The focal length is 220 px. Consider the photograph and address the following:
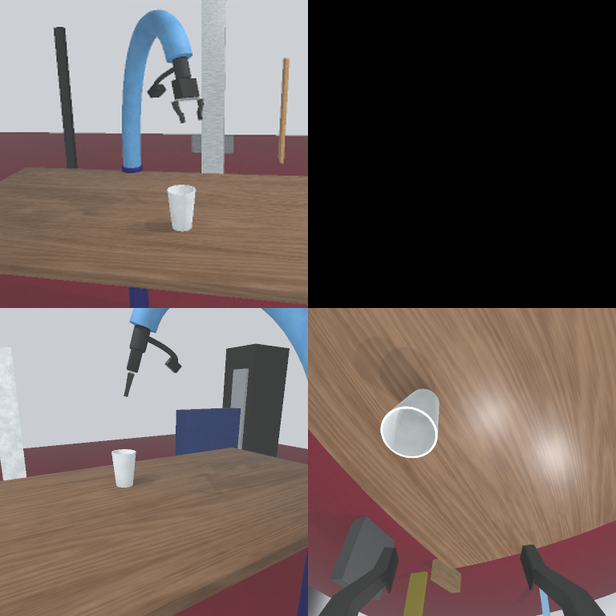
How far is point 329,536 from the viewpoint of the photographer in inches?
74.59

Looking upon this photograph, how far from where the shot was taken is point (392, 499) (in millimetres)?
510

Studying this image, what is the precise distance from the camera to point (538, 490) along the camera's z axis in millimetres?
477

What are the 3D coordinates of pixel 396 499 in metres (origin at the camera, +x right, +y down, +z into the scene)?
(-0.159, 0.088, 0.508)

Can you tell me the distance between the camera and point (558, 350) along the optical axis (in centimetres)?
30.1

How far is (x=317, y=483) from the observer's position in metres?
1.452

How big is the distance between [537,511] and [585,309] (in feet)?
1.494

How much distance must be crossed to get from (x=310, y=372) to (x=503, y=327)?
349 mm

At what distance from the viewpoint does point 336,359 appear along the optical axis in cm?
31.4

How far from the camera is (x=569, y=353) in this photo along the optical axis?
30.1 centimetres

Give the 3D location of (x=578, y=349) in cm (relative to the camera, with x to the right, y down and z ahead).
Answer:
(19.1, -18.7, 29.5)

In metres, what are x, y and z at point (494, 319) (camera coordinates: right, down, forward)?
(0.049, -0.214, 0.281)

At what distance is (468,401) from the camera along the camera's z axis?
363mm

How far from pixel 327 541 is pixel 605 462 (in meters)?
2.508

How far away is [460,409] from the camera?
373mm
